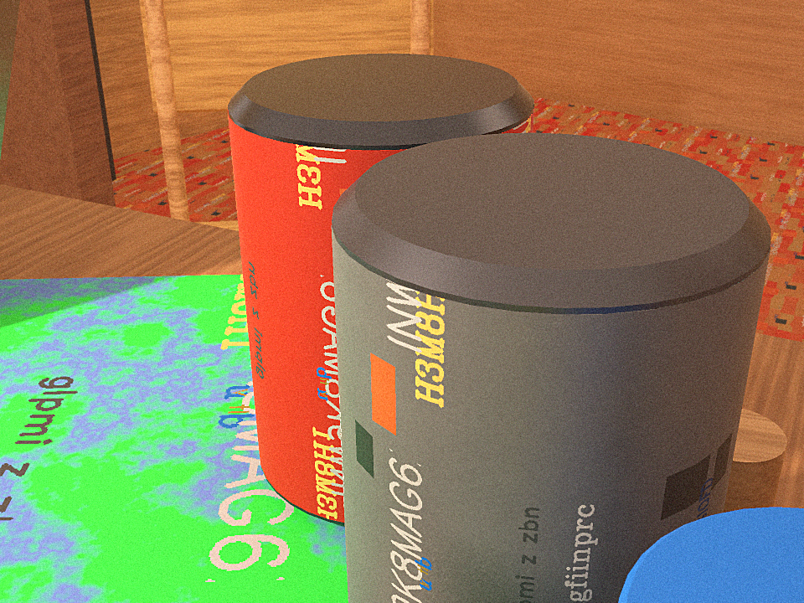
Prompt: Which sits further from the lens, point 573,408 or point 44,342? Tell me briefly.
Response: Point 44,342 is further.

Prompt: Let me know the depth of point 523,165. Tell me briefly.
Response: 175 millimetres, roughly.

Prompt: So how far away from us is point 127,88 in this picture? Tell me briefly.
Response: Around 3236 millimetres.

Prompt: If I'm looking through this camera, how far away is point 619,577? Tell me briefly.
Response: About 156 millimetres.

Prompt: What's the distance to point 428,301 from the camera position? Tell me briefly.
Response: Maybe 139 millimetres.

